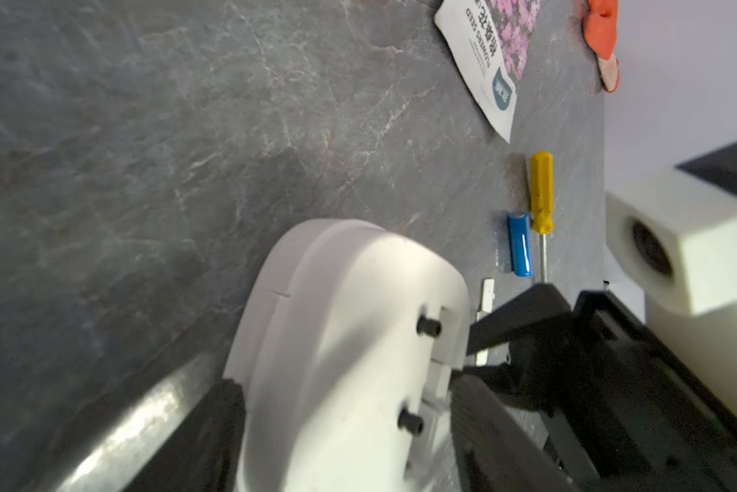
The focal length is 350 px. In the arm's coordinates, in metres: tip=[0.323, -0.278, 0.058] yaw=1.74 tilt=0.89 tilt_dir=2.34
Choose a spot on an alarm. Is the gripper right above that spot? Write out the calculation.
Alarm: pixel (341, 310)
Going straight down, the gripper lands at: (339, 394)
Gap right in the picture ≈ 0.001 m
Gap up in the picture ≈ 0.021 m
Picture right, in the arm's axes = (cos(yaw), sin(yaw)) = (cos(1.74), sin(1.74)) = (-0.168, 0.986)
Picture up, in the arm's axes = (-sin(yaw), cos(yaw)) = (-0.986, -0.168)
Move = gap right × picture right + gap up × picture up = 0.001 × (-0.168, 0.986) + 0.021 × (-0.986, -0.168) = (-0.021, -0.003) m
Target = tip + move = (0.323, -0.278) + (-0.021, -0.003) = (0.302, -0.281) m
Distance to move = √((-0.021)² + (-0.003)²) = 0.021 m
Lined up (within 0.02 m)? 0.021 ≥ 0.02, so no
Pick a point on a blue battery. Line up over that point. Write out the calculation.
Blue battery: pixel (518, 243)
Going straight down, the gripper lands at: (339, 394)
Gap right in the picture ≈ 0.222 m
Gap up in the picture ≈ 0.014 m
Picture right, in the arm's axes = (cos(yaw), sin(yaw)) = (cos(1.74), sin(1.74)) = (-0.168, 0.986)
Picture up, in the arm's axes = (-sin(yaw), cos(yaw)) = (-0.986, -0.168)
Move = gap right × picture right + gap up × picture up = 0.222 × (-0.168, 0.986) + 0.014 × (-0.986, -0.168) = (-0.051, 0.217) m
Target = tip + move = (0.323, -0.278) + (-0.051, 0.217) = (0.272, -0.061) m
Distance to move = √((-0.051)² + 0.217²) = 0.223 m
Lined up already (within 0.02 m)? 0.223 ≥ 0.02, so no
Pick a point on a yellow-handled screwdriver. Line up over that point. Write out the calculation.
Yellow-handled screwdriver: pixel (540, 191)
Going straight down, the gripper lands at: (339, 394)
Gap right in the picture ≈ 0.259 m
Gap up in the picture ≈ 0.051 m
Picture right, in the arm's axes = (cos(yaw), sin(yaw)) = (cos(1.74), sin(1.74)) = (-0.168, 0.986)
Picture up, in the arm's axes = (-sin(yaw), cos(yaw)) = (-0.986, -0.168)
Move = gap right × picture right + gap up × picture up = 0.259 × (-0.168, 0.986) + 0.051 × (-0.986, -0.168) = (-0.094, 0.247) m
Target = tip + move = (0.323, -0.278) + (-0.094, 0.247) = (0.229, -0.031) m
Distance to move = √((-0.094)² + 0.247²) = 0.264 m
Lined up already (within 0.02 m)? 0.264 ≥ 0.02, so no
